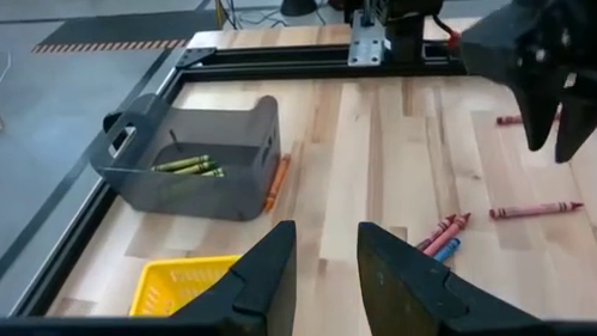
If I push the blue crayon seen at (452, 246) from its right side, will it move toward the centre or away from the centre of the photo? Format: JSON

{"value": "toward the centre"}

Would a gripper starting at the left edge of the image have less or more risk of hitting the blue crayon seen at (452, 246) than one at the right edge? Format: JSON

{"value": "less"}

